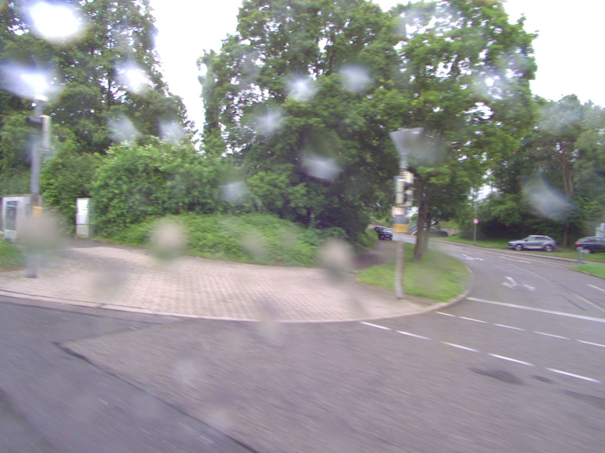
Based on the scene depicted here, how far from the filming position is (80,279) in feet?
23.7

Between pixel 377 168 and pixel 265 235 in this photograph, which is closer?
pixel 265 235

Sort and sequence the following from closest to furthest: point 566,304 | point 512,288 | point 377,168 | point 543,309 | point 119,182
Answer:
point 543,309, point 566,304, point 119,182, point 512,288, point 377,168

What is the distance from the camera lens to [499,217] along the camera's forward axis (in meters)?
47.1

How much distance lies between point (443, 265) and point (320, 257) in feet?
26.0

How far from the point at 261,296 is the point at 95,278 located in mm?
3420

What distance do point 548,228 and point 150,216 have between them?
45.7m

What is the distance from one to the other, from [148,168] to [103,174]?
1711mm

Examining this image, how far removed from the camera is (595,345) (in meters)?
6.91

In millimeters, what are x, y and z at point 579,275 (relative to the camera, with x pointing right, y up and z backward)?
(15962, -2724, -21792)

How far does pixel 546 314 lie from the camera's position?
9.76 metres

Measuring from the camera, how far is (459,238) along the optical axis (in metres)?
51.6

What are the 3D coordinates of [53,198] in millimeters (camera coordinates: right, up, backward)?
(-10102, 1096, -14952)

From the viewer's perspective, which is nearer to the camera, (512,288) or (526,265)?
(512,288)

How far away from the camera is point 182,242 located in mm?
12269

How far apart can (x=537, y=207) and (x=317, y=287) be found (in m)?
42.8

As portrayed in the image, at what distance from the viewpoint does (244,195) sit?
15578 mm

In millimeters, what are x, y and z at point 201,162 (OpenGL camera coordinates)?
(-4261, 2576, -15642)

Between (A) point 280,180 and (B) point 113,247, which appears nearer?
(B) point 113,247

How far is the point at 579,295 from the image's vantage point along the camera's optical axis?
1425 cm

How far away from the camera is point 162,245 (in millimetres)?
12246

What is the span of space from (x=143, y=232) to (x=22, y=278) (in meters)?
6.15

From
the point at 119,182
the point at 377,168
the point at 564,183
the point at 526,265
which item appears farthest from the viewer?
the point at 564,183
